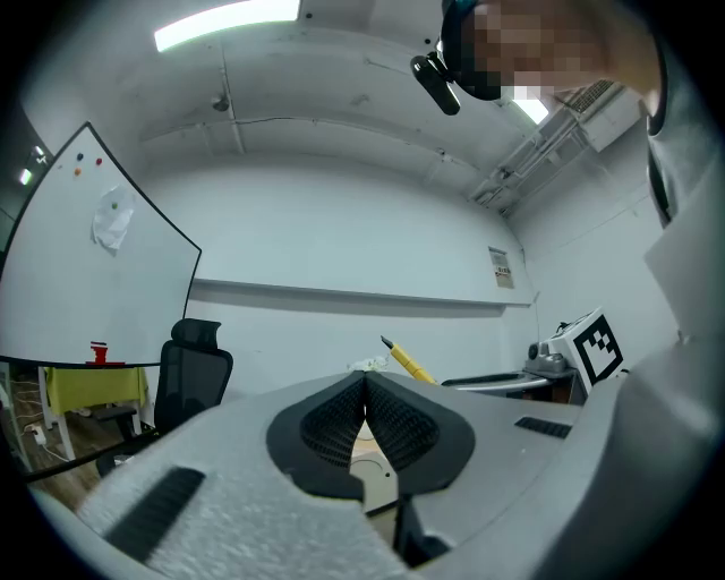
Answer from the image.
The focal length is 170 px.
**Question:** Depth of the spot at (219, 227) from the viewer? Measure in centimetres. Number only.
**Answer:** 117.4

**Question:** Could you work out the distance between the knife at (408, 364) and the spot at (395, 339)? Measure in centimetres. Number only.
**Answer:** 130.6

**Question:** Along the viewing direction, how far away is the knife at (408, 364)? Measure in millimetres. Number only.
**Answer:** 179

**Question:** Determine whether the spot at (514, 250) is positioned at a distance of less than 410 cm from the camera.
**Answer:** yes

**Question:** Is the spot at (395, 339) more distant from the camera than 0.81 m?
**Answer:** yes

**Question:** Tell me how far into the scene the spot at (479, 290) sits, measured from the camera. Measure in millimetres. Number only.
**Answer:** 1637

